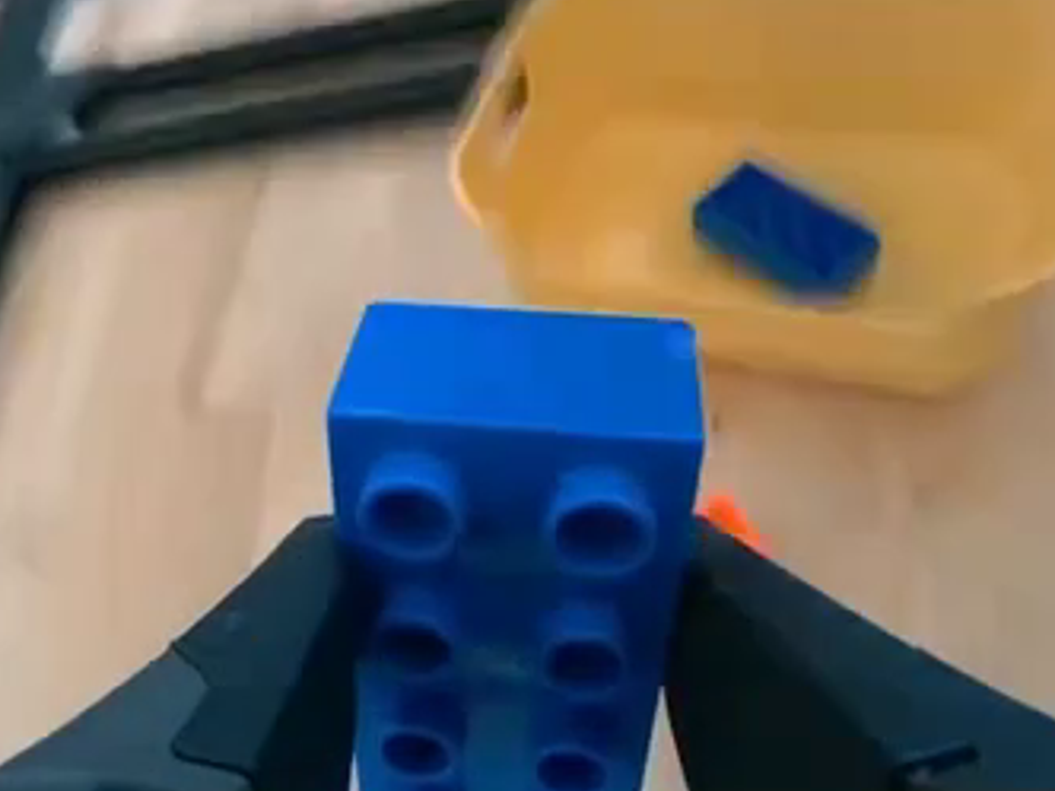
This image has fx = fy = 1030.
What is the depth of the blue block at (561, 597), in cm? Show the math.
Real size ≈ 2.7 cm
Opposite edges: (377, 585), (675, 605)
Size in pixels = sqrt((675 - 377)^2 + (605 - 585)^2) = 299 px
Distance = focal length * real size / size in pixels = 1030 * 2.7 / 299 = 9.3 cm
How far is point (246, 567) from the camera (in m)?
0.390
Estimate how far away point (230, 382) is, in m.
0.442
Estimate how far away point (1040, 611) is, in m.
0.308
